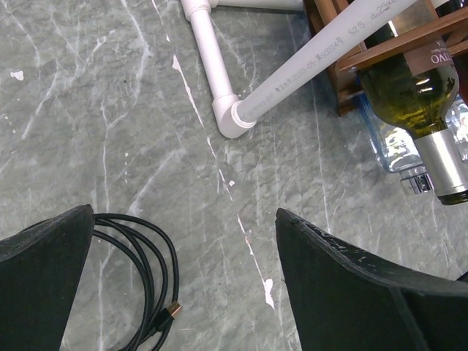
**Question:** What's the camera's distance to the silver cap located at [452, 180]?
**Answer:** 28.4 cm

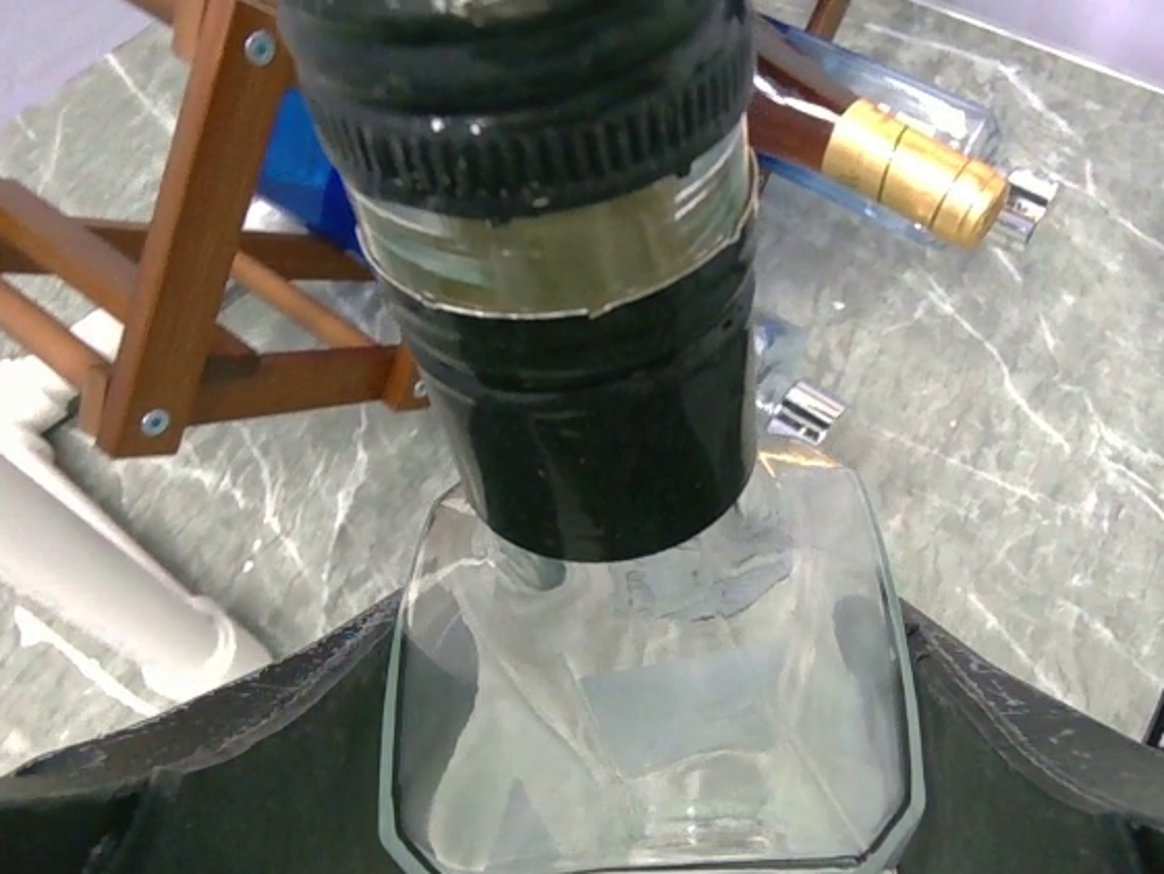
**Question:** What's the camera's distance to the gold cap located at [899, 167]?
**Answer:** 31.2 cm

